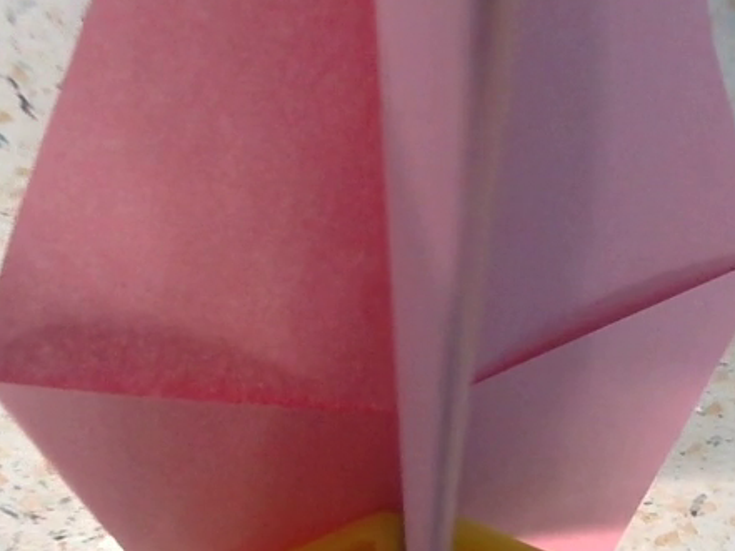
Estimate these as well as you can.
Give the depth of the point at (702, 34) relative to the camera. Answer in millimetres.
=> 85
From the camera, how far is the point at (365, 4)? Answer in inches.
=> 3.3
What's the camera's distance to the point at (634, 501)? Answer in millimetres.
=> 99
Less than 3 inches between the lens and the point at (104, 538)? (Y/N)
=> N
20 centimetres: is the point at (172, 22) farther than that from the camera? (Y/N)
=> N
